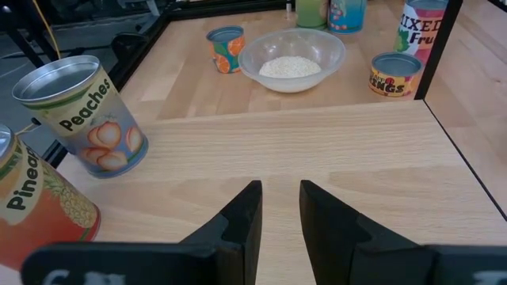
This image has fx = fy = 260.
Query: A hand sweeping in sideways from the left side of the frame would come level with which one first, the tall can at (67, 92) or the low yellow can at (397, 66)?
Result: The tall can
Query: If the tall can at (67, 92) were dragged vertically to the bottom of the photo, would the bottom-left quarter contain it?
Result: Yes
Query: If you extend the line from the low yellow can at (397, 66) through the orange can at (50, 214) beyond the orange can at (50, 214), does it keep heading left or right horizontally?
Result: Left
